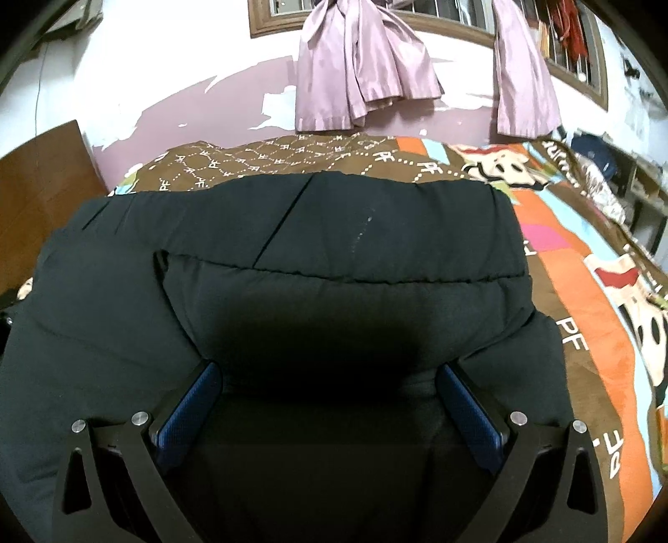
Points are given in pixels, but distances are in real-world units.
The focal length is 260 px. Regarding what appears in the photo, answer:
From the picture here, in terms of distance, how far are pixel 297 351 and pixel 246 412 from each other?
0.04 meters

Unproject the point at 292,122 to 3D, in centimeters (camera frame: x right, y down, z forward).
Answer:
(-13.2, -58.5, 74.5)

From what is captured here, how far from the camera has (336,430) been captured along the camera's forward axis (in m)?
0.09

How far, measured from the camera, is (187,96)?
624mm

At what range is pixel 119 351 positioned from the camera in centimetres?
11.6

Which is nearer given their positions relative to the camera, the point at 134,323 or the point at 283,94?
the point at 134,323

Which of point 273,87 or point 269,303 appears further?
point 273,87

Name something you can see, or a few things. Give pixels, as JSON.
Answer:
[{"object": "wooden headboard", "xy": [38, 176]}]

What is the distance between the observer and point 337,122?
68.3 centimetres

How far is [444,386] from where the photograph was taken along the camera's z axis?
0.10 meters

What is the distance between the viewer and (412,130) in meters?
0.76

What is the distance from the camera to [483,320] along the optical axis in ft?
0.33

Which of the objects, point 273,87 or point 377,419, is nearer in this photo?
point 377,419

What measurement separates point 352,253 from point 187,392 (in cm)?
8.8

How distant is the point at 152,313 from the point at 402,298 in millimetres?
133

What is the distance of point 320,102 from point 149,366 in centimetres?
83.7

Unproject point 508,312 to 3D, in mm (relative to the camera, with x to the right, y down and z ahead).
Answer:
(86, 10, 103)

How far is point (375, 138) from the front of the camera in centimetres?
60.6
